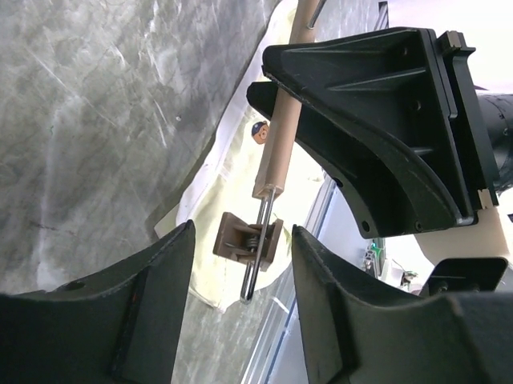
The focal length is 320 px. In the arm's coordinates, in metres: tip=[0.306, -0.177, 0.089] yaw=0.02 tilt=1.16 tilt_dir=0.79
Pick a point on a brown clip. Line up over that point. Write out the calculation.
Brown clip: at (236, 244)
Spot straight below the gripper: (242, 231)
Offset right in the image ≈ -0.005 m
Offset up in the image ≈ -0.005 m
Image right, in the arm's axes = (cos(yaw), sin(yaw)) = (cos(0.02), sin(0.02)) = (1.000, 0.020)
Image up, in the arm's axes = (-sin(yaw), cos(yaw)) = (-0.020, 1.000)
Move = offset right × image right + offset up × image up = -0.005 × (1.000, 0.020) + (-0.005) × (-0.020, 1.000) = (-0.005, -0.005) m
Target = tip + move = (0.306, -0.177) + (-0.005, -0.005) = (0.301, -0.182) m
Distance to move = √((-0.005)² + (-0.005)²) = 0.007 m
Lined up before moving (within 0.02 m)? 0.007 < 0.02, so yes
